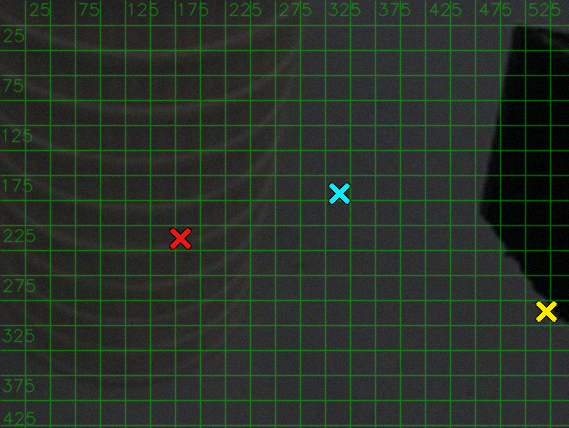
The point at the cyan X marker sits 31.5 cm from the camera.
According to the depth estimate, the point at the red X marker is 21.1 cm from the camera.
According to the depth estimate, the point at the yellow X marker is 29.7 cm from the camera.
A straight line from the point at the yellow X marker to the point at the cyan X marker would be 7.2 cm long.
